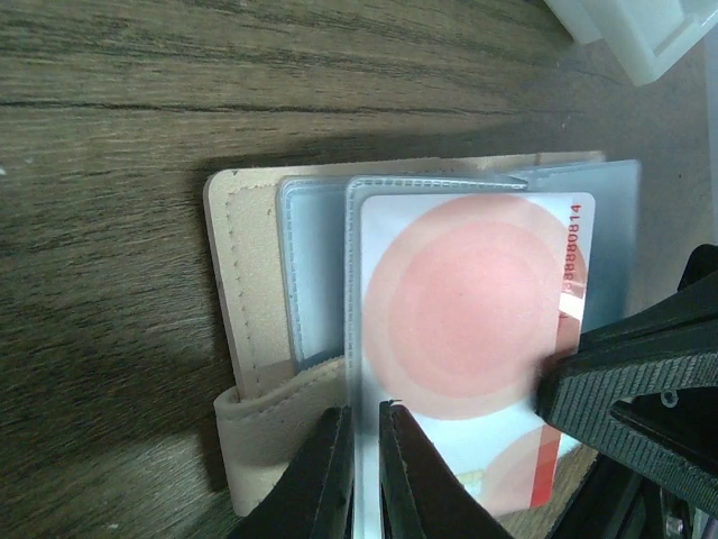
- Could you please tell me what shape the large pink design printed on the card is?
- The large pink design is round, like a circle.
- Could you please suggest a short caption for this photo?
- A robotic gripper reaches for a card in a card holder with clear plastic sleeves.
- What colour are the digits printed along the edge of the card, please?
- Red.
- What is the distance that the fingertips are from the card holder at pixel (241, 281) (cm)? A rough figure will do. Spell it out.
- Four centimetres.
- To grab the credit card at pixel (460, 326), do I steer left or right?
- Right.
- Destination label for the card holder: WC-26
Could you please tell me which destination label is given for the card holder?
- The destination label given for the card holder is WC-26.
